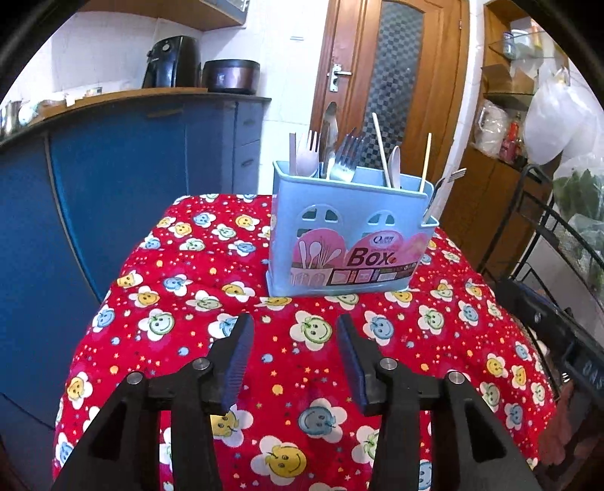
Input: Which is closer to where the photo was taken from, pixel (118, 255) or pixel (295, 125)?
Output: pixel (118, 255)
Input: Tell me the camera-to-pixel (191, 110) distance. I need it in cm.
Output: 59.4 cm
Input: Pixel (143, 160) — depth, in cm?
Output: 47.8 cm
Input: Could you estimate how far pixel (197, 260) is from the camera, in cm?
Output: 28.6 cm
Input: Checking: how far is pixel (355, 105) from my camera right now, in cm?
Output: 108.9 cm
